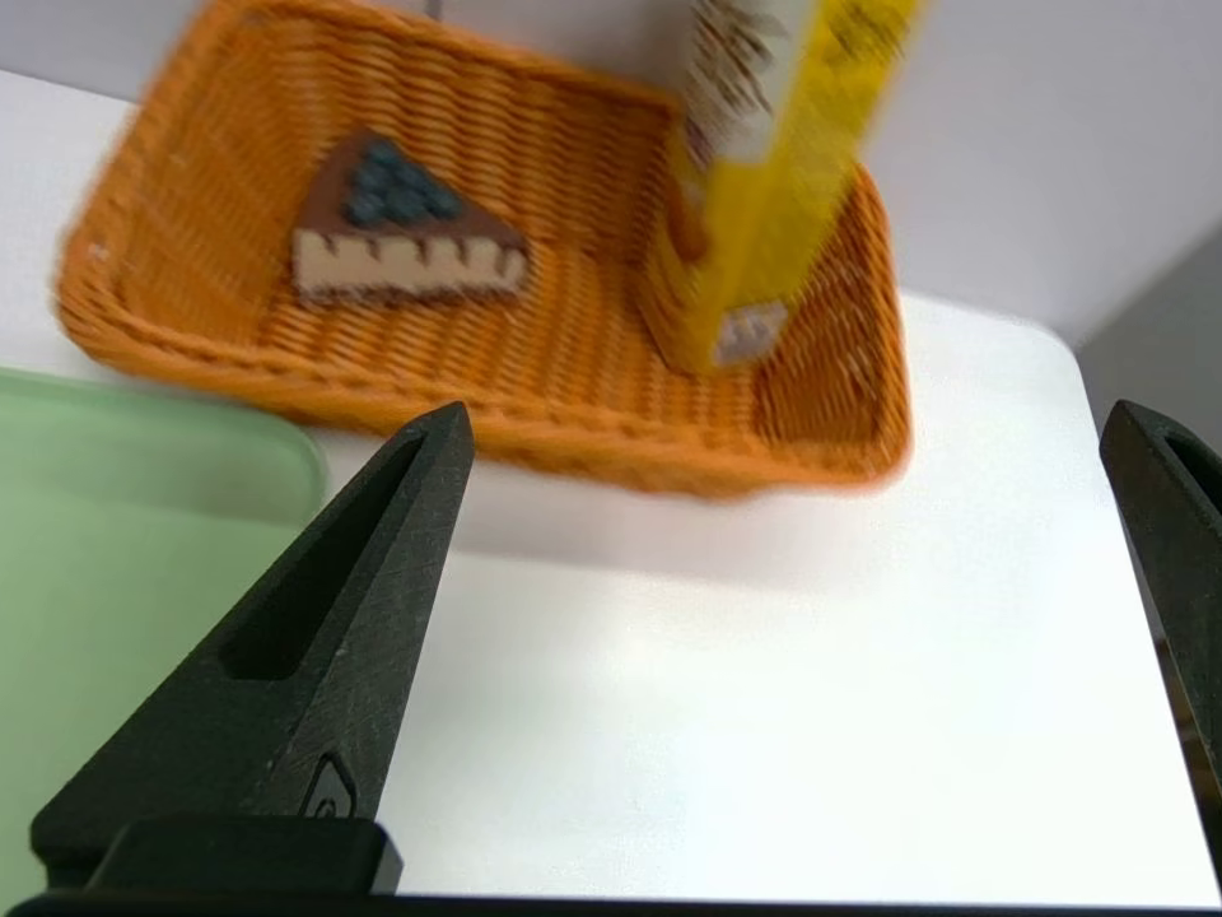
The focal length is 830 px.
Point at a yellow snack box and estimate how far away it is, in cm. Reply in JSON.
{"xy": [793, 59], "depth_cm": 25.9}
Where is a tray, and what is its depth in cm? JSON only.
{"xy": [98, 504], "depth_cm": 30.0}
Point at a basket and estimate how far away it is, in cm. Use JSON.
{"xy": [533, 131], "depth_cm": 38.2}
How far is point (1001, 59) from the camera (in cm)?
37.0
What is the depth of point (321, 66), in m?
0.35
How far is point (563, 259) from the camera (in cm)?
41.9
